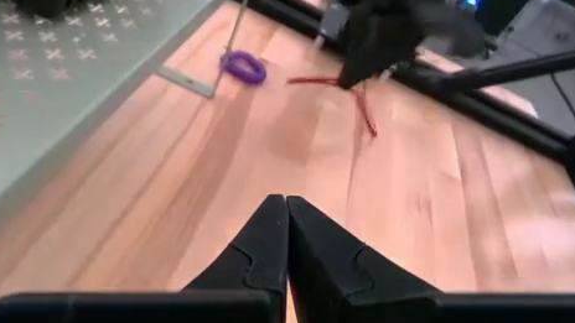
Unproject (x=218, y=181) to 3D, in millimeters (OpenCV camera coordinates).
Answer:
(-58, 16, 332)

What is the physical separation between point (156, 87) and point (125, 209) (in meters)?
0.148

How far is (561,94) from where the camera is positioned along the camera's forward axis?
3.681 meters

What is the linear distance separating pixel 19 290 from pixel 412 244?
0.310 m

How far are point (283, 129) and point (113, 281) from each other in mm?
229

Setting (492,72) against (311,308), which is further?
(492,72)

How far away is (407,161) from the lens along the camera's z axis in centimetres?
47.1

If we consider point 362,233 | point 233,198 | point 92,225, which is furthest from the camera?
point 362,233

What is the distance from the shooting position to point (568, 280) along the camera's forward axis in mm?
442

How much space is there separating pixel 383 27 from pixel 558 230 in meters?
0.335

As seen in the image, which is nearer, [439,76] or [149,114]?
[149,114]

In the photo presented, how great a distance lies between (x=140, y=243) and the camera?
0.873 ft

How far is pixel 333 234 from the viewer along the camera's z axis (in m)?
0.081

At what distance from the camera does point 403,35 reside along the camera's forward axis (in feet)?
1.205

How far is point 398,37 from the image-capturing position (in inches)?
14.61

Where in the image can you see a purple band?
(244, 68)

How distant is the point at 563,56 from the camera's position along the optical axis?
1.794 feet

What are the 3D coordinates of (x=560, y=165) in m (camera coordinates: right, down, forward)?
(0.407, 0.005, 0.637)
